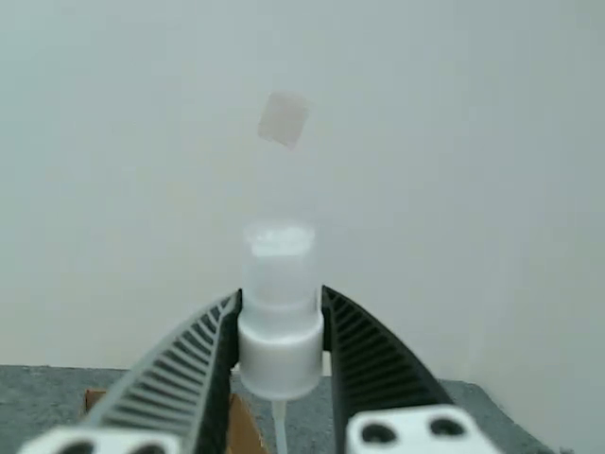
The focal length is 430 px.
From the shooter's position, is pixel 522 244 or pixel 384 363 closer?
pixel 384 363

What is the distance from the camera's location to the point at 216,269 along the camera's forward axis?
558mm

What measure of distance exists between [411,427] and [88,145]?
47.0 cm

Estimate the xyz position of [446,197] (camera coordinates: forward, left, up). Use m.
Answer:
(0.697, -0.237, 0.051)

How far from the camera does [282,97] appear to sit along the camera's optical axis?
52.9 cm

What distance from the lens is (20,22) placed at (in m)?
0.40

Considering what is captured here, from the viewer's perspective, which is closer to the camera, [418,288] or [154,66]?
[154,66]

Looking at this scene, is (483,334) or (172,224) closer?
(172,224)

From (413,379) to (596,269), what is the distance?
740 mm

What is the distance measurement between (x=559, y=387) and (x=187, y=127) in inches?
27.35

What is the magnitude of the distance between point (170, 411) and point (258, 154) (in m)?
0.48

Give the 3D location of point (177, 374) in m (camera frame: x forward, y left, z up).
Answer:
(0.089, 0.026, -0.030)

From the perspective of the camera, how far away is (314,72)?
537 millimetres

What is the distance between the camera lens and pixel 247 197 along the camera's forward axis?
21.57 inches

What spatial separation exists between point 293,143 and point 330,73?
0.328ft

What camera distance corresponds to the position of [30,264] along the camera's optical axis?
46.3 cm

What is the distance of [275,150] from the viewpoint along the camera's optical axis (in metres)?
0.55

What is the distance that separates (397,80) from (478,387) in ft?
1.95

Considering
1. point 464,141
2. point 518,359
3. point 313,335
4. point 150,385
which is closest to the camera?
point 150,385

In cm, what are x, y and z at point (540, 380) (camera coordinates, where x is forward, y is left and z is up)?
(72.2, -40.3, -25.7)

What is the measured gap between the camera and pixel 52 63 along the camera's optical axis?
0.42 meters

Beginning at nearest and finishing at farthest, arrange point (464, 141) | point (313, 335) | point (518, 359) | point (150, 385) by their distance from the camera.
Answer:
point (150, 385) → point (313, 335) → point (464, 141) → point (518, 359)

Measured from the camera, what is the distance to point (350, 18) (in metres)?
0.54
